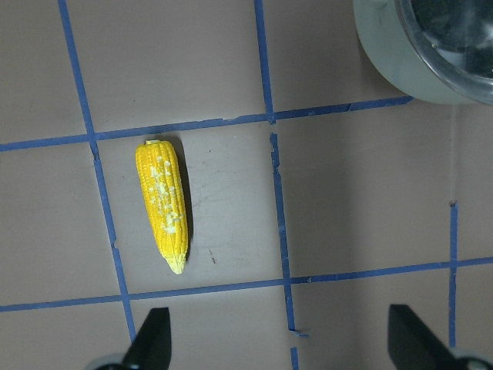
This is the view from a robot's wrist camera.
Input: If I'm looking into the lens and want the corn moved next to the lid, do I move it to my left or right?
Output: Left
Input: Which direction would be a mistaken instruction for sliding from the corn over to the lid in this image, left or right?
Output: Left
